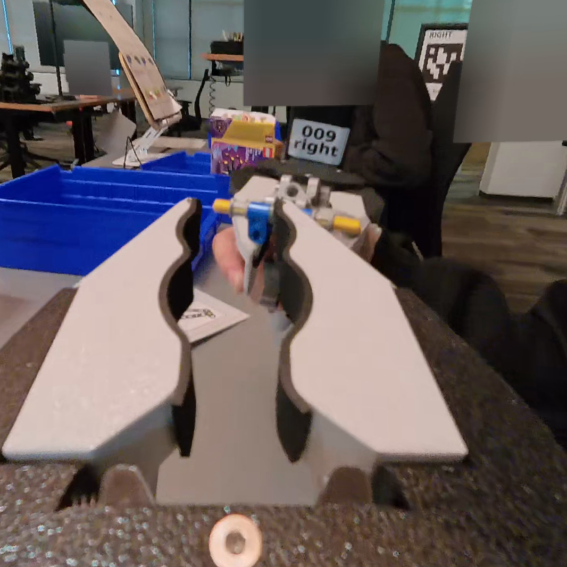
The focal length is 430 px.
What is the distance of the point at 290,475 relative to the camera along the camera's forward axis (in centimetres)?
32.0

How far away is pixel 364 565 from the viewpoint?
2.06 inches

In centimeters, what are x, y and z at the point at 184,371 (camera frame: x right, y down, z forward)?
(-1.8, 1.5, 7.6)

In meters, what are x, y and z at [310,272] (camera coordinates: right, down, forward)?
(0.006, -0.003, 0.102)

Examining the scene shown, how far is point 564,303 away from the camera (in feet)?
1.235

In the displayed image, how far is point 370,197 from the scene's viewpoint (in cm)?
26.5

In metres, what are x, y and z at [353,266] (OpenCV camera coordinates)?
(0.016, -0.005, 0.105)

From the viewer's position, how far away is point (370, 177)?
1.093m

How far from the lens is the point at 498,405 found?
0.253ft

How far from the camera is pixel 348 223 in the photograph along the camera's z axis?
0.170m

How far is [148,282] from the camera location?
0.095 m

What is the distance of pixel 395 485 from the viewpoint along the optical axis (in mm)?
66

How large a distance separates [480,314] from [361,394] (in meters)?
0.299
